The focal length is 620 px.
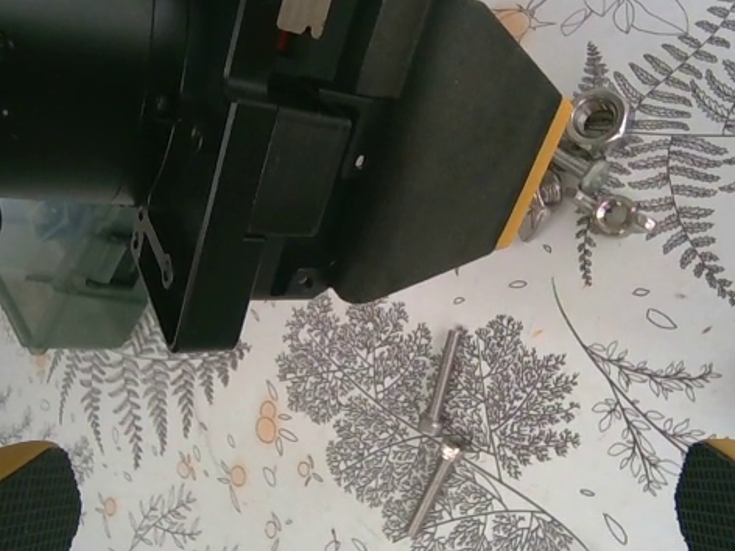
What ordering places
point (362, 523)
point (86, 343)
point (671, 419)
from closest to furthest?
1. point (671, 419)
2. point (362, 523)
3. point (86, 343)

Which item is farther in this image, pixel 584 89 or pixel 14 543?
pixel 584 89

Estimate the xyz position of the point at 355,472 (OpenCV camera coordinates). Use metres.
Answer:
(-0.004, 0.070, 0.223)

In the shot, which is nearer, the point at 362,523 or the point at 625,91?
the point at 625,91

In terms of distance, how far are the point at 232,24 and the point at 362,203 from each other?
0.046 meters

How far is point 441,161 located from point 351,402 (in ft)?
0.449

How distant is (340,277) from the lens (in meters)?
0.122

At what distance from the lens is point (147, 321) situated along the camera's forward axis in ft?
1.001

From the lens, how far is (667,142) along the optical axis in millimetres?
177

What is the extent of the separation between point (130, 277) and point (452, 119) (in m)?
0.218

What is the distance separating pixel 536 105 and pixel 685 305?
0.086m

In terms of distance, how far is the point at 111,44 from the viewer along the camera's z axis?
86 mm

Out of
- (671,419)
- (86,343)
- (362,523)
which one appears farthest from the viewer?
(86,343)

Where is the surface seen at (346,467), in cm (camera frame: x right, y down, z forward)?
(-0.8, 7.0, 22.6)

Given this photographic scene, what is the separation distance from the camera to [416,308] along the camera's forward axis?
21.8 cm

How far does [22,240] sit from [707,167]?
0.301 meters

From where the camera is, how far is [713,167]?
0.553 feet

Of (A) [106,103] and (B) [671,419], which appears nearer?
(A) [106,103]

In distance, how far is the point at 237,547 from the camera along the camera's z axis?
0.822ft

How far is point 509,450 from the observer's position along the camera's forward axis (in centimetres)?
19.2

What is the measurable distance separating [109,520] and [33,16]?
10.96 inches

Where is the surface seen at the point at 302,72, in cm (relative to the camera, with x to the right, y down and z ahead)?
(-1.0, -3.1, 9.2)

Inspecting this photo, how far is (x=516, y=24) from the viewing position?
8.30 inches
